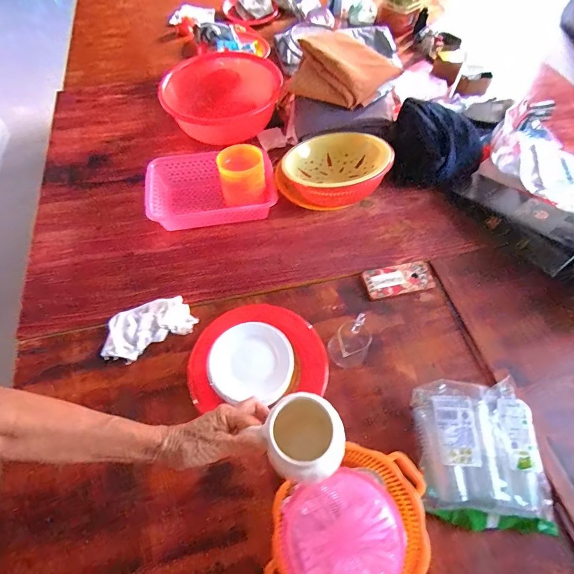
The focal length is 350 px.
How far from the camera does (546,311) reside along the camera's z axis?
0.781m

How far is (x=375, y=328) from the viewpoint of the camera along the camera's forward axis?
754mm

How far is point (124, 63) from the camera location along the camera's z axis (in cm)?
129.6

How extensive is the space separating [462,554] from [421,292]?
47.2cm

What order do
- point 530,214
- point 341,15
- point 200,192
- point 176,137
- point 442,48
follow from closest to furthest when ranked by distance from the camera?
point 530,214 → point 200,192 → point 176,137 → point 442,48 → point 341,15

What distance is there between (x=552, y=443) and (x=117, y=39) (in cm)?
183.2

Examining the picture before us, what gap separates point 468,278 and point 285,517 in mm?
629

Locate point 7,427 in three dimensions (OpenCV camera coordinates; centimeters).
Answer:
(-25.8, 13.0, 32.1)

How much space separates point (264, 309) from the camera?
73.3 cm

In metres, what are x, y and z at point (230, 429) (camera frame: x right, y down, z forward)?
(-0.062, 0.158, 0.388)

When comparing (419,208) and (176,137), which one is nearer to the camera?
(419,208)

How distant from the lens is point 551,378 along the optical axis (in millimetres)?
707

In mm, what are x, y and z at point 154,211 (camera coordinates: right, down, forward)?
(-318, -183, 841)

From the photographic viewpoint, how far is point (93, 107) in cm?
113.8

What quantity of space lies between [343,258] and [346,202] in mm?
131

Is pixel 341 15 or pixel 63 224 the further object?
pixel 341 15

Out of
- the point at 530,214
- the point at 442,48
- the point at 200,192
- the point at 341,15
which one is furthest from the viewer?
the point at 341,15

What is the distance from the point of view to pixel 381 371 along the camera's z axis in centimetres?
70.3

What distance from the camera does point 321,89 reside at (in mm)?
943

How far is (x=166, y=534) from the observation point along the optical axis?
564 millimetres

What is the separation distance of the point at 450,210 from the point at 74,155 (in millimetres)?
1082

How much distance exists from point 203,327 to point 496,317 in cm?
62.8

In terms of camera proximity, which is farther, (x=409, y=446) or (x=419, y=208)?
(x=419, y=208)
